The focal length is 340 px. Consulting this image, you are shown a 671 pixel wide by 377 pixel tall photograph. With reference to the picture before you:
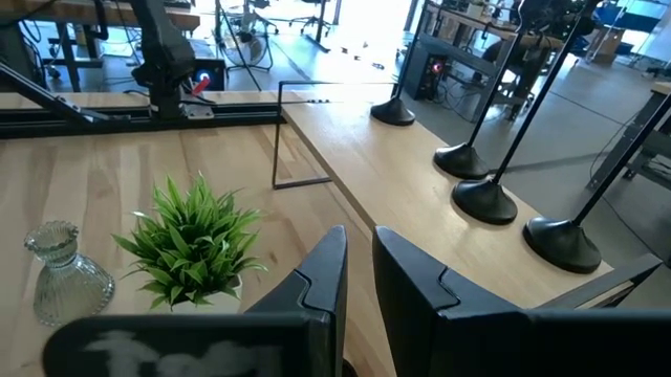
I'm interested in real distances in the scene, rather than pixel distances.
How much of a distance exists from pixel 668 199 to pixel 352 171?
3435mm

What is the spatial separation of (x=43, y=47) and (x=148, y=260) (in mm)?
3002

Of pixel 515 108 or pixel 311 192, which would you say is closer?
pixel 311 192

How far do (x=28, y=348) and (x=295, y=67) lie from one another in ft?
11.571

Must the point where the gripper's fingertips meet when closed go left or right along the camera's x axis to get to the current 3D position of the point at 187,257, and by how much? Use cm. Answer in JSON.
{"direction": "left", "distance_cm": 13.2}

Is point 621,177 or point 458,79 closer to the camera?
point 621,177

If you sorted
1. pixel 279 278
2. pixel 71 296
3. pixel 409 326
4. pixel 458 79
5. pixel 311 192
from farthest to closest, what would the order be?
pixel 458 79, pixel 311 192, pixel 279 278, pixel 71 296, pixel 409 326

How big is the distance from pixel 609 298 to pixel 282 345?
0.349m

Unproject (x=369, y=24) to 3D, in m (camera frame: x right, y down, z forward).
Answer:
(0.475, -2.176, 4.580)

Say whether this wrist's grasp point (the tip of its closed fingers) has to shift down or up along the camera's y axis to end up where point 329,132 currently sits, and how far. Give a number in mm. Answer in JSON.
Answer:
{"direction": "up", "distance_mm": 89}

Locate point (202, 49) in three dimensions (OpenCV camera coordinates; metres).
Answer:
(-0.879, -0.912, 2.270)

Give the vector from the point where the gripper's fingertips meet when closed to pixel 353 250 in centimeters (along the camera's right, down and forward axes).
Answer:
(1.7, 7.4, 37.7)

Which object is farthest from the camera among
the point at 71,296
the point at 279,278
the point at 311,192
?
the point at 311,192

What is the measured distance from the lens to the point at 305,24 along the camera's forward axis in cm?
460.5

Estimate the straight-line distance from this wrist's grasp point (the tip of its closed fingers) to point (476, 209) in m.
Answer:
0.272

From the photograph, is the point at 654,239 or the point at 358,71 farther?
the point at 358,71

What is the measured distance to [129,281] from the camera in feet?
1.259

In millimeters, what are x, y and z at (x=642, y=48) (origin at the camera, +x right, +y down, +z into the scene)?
(3825, -1705, 4200)

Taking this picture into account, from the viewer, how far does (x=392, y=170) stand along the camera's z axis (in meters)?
0.398

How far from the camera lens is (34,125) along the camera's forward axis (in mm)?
570

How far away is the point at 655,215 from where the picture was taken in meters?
2.418

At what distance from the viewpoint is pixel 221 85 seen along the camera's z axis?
2.246 m

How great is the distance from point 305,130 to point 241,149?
25.6 cm

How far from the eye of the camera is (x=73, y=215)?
449mm

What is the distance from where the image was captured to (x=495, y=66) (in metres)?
3.236

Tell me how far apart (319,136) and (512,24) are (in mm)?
3511

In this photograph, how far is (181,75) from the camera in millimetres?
621
